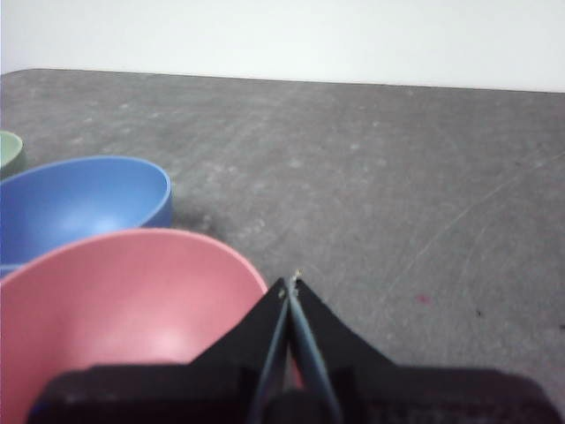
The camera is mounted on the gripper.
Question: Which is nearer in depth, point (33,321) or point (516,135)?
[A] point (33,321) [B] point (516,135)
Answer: [A] point (33,321)

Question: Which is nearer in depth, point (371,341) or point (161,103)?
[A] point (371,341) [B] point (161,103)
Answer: [A] point (371,341)

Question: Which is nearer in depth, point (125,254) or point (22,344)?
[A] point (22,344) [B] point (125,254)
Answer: [A] point (22,344)

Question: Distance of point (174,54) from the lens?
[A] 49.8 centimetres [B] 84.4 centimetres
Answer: [B] 84.4 centimetres

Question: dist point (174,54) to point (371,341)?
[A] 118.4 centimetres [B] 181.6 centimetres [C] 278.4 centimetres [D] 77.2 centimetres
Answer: [D] 77.2 centimetres

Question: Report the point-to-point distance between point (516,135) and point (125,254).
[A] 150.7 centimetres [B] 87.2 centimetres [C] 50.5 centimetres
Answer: [C] 50.5 centimetres

